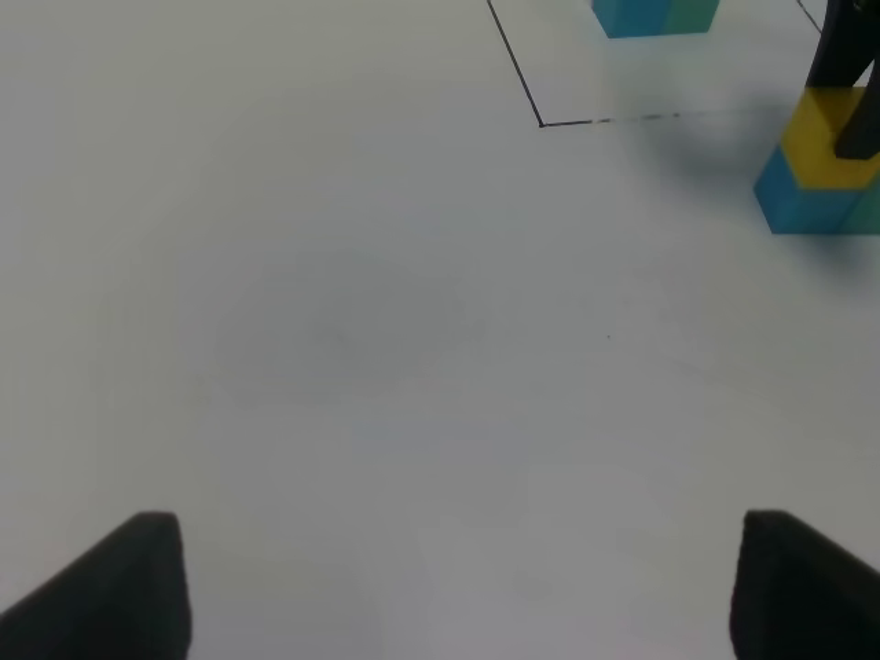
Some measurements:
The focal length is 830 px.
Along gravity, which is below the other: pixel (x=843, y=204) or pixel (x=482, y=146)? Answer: pixel (x=482, y=146)
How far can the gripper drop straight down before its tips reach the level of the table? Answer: 0.225 meters
